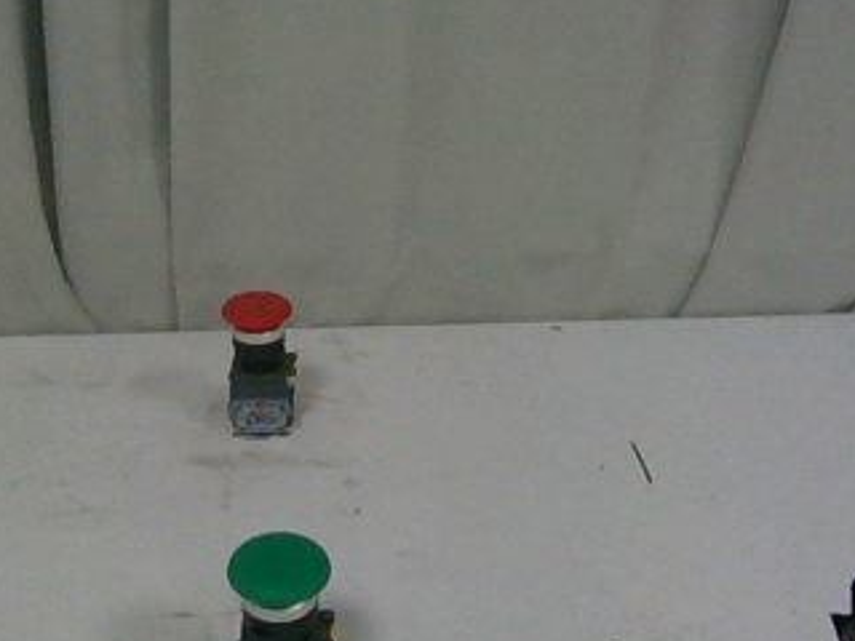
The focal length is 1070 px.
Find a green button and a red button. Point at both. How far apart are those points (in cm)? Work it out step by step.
Green button: at (279, 570), depth ≈ 38.3 cm
Red button: at (249, 311), depth ≈ 57.3 cm
Gap across the image ≈ 10.8 cm
Depth gap = 57.3 - 38.3 = 19.0 cm
Distance = √(gap across the image² + depth gap²) = √(10.8² + 19.0²) = 21.9 cm
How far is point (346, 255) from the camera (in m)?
0.673
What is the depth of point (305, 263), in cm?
67.7
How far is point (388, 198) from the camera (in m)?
0.648
